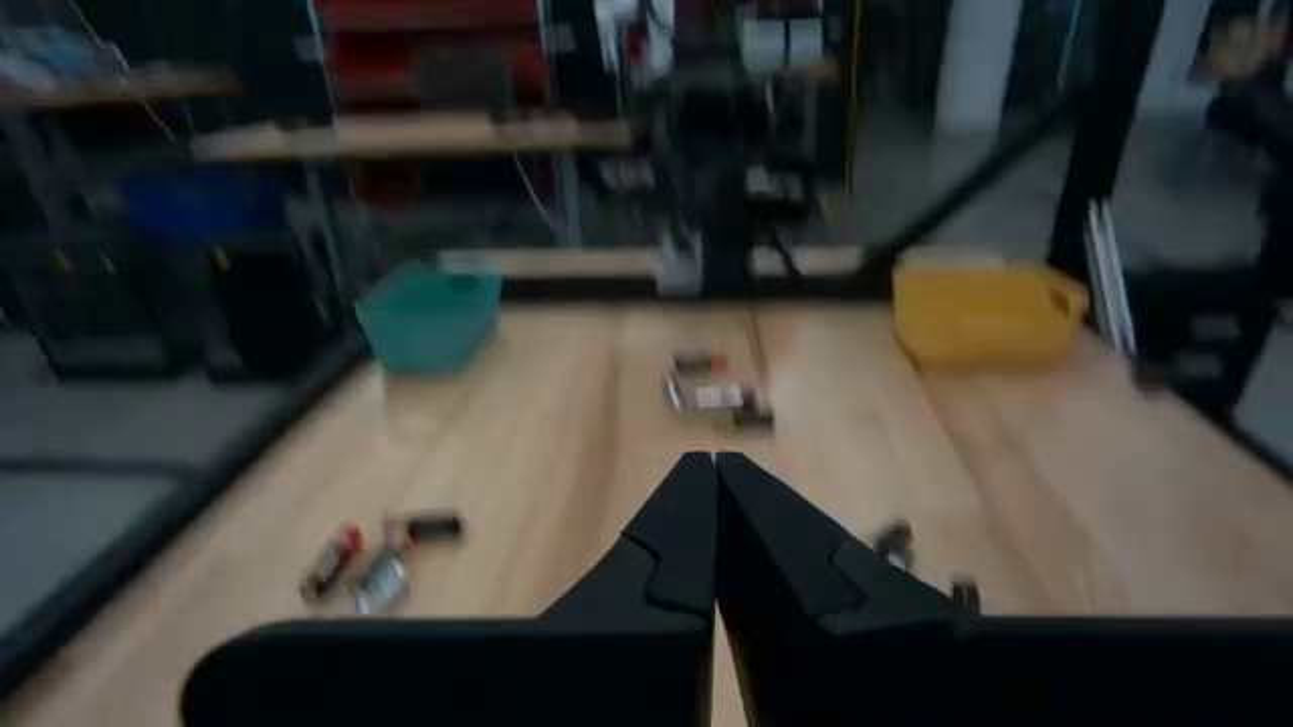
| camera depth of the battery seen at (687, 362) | 61.3 centimeters |
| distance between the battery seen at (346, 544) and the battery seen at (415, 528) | 4.0 centimeters |
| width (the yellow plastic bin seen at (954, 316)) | 15.8 centimeters |
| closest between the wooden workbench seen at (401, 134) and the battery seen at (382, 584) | the battery |
